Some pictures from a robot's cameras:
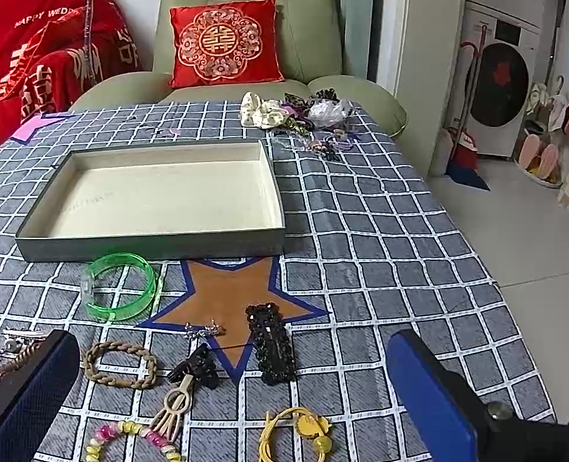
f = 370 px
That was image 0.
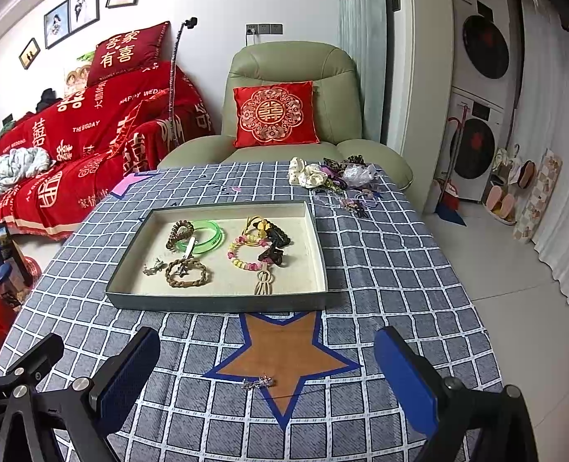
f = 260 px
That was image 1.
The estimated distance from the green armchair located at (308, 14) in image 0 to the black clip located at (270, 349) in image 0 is 141 cm.
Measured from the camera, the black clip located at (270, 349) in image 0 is 28 cm away.
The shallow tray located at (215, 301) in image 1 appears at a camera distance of 28 cm.
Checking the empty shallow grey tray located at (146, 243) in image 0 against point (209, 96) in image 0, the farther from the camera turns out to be point (209, 96) in image 0.
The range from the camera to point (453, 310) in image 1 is 29 cm.
